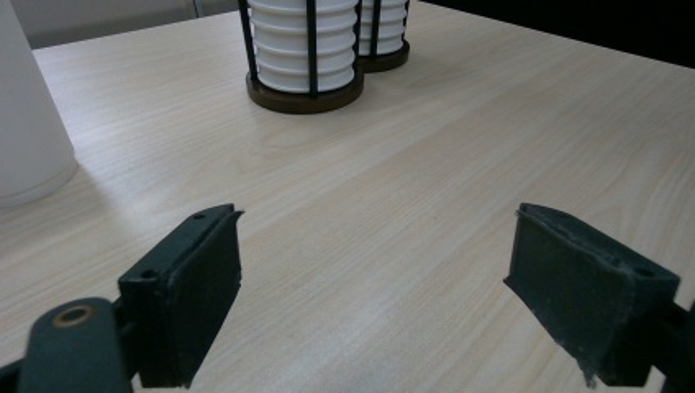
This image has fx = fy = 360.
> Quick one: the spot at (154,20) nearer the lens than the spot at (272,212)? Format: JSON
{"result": false}
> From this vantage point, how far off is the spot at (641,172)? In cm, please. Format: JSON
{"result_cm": 24.0}
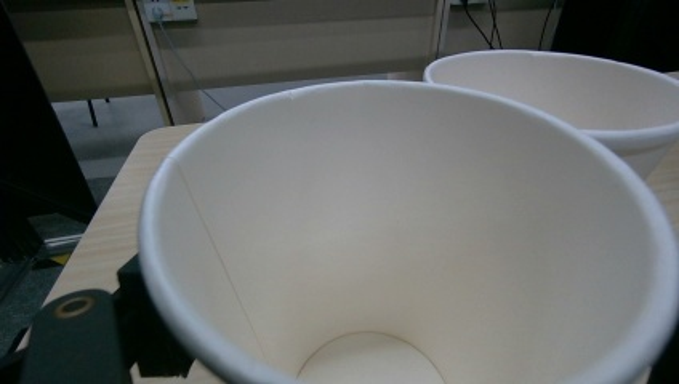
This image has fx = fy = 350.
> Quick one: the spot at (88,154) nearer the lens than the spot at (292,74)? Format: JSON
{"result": false}
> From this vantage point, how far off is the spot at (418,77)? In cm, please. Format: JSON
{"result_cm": 161.0}
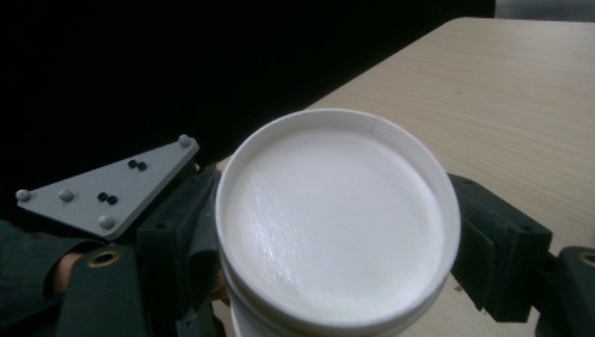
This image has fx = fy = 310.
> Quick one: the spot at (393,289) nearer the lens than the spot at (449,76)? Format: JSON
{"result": true}
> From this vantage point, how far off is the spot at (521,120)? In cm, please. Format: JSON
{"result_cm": 32.9}
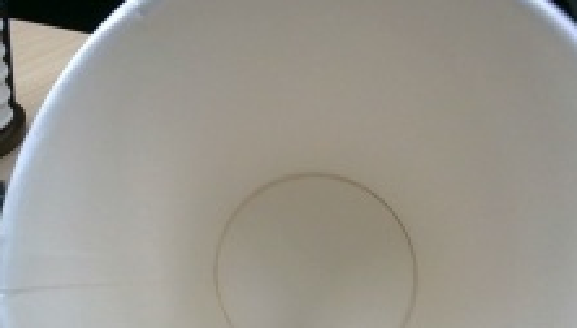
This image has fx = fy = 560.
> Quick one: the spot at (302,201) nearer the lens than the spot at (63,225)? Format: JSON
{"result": false}
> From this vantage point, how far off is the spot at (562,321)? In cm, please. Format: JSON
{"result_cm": 7.2}
